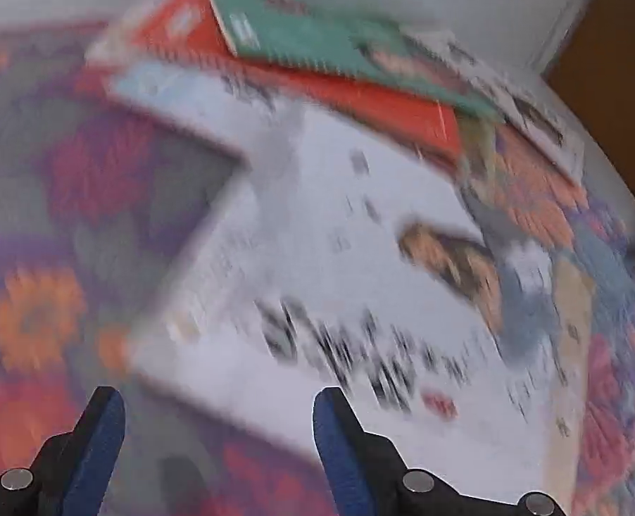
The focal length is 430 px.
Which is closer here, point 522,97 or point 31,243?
point 31,243

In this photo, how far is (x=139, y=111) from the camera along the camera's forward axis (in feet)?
0.748

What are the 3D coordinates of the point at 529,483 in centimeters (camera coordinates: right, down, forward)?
(11.2, 10.6, 17.5)

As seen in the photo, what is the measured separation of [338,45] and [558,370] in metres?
0.256

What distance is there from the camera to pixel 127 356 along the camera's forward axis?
14.9 cm

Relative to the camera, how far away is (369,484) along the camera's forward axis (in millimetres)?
78

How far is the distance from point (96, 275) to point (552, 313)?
25.7 centimetres

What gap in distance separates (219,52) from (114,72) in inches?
2.79

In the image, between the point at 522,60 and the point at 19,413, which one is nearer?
the point at 19,413

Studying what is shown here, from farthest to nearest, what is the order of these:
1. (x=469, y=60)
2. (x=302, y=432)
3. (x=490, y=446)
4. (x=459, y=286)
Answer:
(x=469, y=60)
(x=459, y=286)
(x=490, y=446)
(x=302, y=432)

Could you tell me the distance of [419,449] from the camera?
165 mm

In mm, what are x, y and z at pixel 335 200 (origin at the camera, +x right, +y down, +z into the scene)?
(10, -29, 218)

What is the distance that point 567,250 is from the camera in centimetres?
29.8

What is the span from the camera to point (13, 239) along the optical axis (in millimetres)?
156

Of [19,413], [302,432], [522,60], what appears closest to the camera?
[19,413]

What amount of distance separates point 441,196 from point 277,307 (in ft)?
0.434

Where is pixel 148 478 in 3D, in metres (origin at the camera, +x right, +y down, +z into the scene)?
(-0.055, 0.076, 0.127)

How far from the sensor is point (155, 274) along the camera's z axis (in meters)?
0.173

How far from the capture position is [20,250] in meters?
0.155

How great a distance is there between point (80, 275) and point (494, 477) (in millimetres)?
206

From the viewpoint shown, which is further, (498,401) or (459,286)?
(459,286)

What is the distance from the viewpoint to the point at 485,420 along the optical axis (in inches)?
7.28

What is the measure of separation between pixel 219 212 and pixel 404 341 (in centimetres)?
10.1
